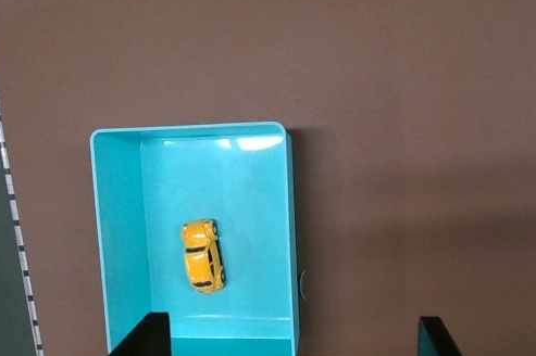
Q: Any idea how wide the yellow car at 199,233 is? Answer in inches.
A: 1.8 inches
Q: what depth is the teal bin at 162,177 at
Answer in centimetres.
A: 61.1 centimetres
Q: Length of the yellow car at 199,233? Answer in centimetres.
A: 10.2 centimetres
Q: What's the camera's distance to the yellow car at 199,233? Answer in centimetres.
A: 58.5 centimetres
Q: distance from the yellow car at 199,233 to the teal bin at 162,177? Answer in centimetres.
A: 10.3 centimetres
